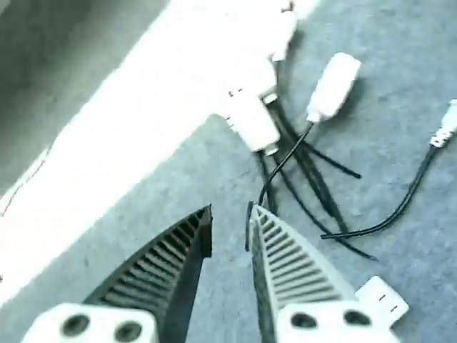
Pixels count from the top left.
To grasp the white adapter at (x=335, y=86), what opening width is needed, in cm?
2.6cm
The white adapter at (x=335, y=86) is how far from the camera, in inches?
9.8in
